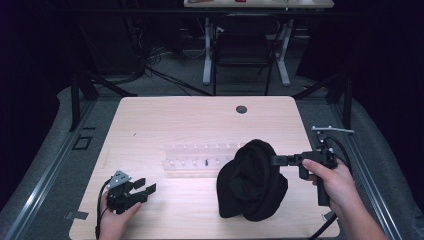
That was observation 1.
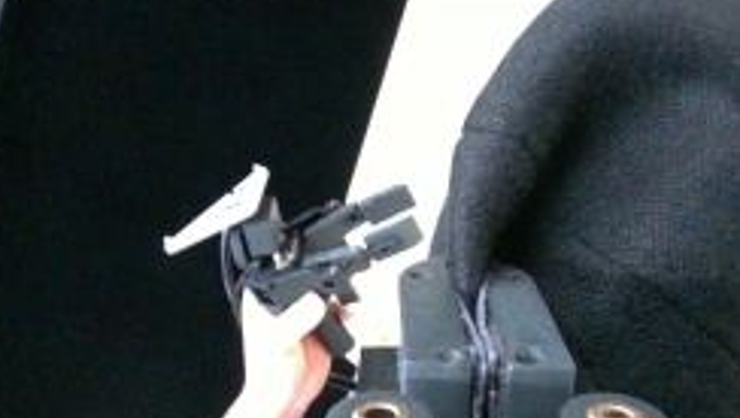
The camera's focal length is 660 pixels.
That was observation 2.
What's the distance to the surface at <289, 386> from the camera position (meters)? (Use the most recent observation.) Its depth is about 0.50 metres.
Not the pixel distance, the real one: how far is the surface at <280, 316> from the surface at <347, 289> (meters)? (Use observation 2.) I get 0.06 metres.
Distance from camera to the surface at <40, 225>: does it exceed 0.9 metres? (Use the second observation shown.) Yes.
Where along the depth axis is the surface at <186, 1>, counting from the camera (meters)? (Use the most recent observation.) 1.26 metres.
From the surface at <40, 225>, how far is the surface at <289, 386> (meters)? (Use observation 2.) About 0.90 metres.
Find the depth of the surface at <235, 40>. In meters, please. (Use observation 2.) It's 1.30 metres away.
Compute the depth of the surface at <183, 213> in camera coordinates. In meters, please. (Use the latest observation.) I'd say 1.32 metres.
